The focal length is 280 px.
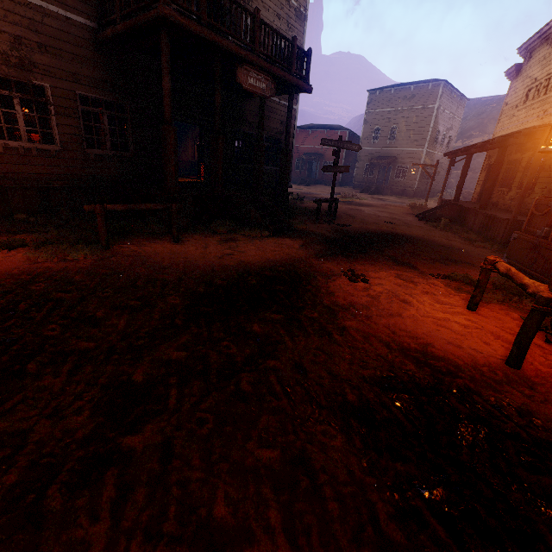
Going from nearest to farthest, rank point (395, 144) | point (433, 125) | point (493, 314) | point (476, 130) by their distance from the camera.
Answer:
1. point (493, 314)
2. point (433, 125)
3. point (395, 144)
4. point (476, 130)

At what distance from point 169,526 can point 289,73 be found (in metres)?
11.1

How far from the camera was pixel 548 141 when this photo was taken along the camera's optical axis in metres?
3.23

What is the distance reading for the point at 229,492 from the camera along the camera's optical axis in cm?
172

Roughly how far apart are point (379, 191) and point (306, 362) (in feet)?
107

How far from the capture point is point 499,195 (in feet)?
46.9

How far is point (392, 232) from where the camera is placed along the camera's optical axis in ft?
34.8

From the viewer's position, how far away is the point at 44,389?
2.33 metres

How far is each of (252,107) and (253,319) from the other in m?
12.1

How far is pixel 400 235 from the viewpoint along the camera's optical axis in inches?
406

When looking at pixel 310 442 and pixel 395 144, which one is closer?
pixel 310 442

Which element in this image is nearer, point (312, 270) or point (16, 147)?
point (312, 270)

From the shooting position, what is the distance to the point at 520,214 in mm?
11312

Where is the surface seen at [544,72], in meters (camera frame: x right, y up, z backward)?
(12.08, 9.13, -12.41)

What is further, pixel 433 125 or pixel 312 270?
pixel 433 125

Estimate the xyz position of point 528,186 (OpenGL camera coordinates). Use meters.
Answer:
(8.03, 2.84, -8.79)

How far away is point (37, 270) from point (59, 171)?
476 cm

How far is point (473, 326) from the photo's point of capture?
4043 millimetres

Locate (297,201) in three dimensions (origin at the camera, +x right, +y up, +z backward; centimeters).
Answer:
(135, 458, -1695)

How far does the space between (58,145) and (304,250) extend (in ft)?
23.8

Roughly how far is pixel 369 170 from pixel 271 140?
77.7ft

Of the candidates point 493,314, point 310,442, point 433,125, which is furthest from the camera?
point 433,125

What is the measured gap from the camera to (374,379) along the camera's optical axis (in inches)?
111
